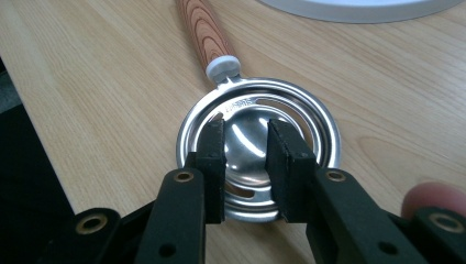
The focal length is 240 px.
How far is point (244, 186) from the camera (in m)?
0.093
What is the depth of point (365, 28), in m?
0.158
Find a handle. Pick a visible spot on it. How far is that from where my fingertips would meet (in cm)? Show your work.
Where the fingertips would meet: at (251, 145), depth ≈ 11.2 cm
Handle: at (214, 50), depth ≈ 13.4 cm
Forward = object depth − fingertip depth = 13.4 − 11.2 = 2.2 cm
Right of the fingertips ≈ -1.9 cm
Down from the fingertips ≈ -5.2 cm
Straight-line distance = √(forward² + right² + down²) = √(2.2² + (-1.9)² + (-5.2)²) = 6.0 cm
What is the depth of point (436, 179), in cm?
10.4
